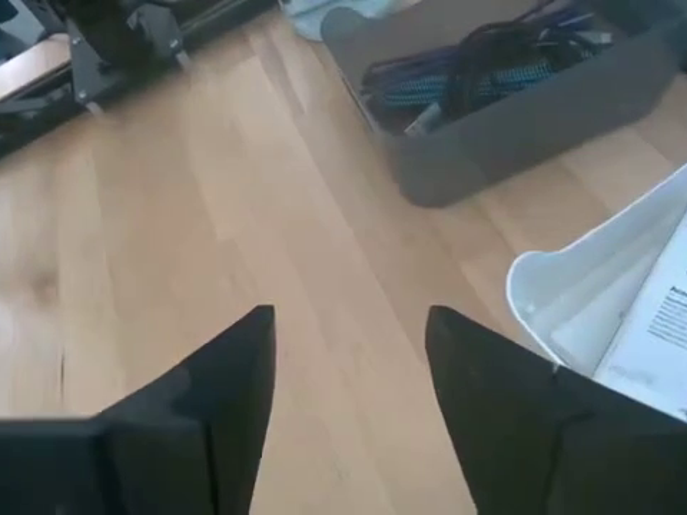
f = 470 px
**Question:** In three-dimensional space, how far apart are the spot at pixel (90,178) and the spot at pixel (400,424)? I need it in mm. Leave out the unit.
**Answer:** 356

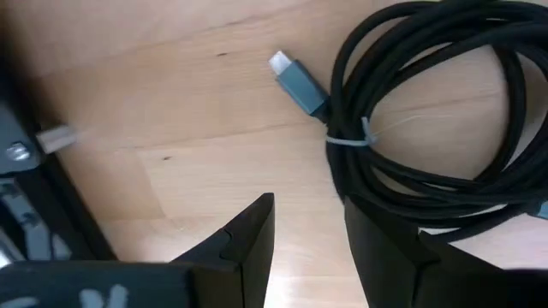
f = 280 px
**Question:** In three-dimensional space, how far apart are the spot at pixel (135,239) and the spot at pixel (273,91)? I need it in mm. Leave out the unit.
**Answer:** 138

